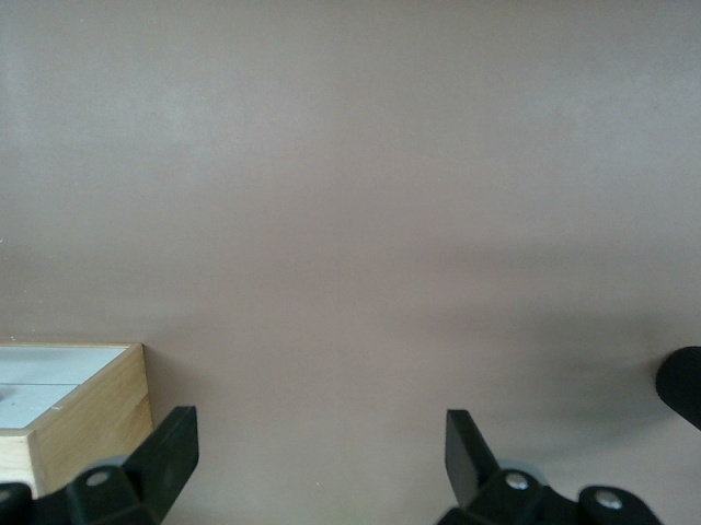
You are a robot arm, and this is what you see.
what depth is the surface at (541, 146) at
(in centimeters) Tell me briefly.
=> The surface at (541, 146) is at a depth of 51.5 centimeters.
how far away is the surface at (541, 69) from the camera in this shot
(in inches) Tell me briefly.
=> The depth of the surface at (541, 69) is 19.5 inches.
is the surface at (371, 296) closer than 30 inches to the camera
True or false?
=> true
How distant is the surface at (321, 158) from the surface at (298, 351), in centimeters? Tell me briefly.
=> The Euclidean distance from the surface at (298, 351) to the surface at (321, 158) measures 26.0 centimeters.
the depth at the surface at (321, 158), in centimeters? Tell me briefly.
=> The surface at (321, 158) lies at roughly 52.0 centimeters from the camera.
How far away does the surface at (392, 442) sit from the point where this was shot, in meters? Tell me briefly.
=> The depth of the surface at (392, 442) is 0.612 meters.
